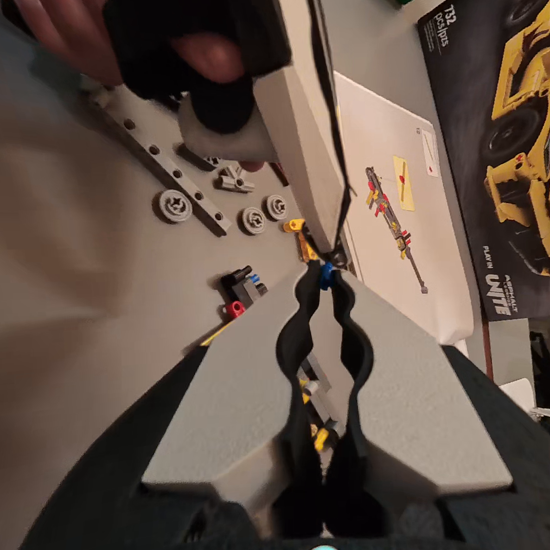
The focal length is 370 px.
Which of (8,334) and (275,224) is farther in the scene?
(275,224)

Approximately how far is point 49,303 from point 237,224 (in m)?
0.115

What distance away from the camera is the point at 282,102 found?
0.416 ft

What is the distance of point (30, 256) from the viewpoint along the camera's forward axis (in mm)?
191

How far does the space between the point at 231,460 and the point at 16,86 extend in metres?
0.211

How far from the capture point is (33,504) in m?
0.170

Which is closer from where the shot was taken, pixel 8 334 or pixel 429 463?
pixel 429 463

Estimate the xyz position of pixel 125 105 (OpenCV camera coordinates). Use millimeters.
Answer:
(-78, -91, 231)

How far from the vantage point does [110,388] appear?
196 mm

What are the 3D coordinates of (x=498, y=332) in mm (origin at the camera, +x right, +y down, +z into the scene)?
(318, 81, 481)

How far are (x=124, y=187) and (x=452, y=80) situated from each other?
1.337ft

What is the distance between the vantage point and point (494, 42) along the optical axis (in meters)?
0.400

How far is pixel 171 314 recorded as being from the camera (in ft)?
0.727

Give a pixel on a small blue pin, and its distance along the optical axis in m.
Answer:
(325, 272), 0.138 m

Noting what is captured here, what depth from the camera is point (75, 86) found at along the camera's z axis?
21.8 centimetres

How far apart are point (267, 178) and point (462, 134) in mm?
300

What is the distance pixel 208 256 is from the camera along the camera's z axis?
0.795ft
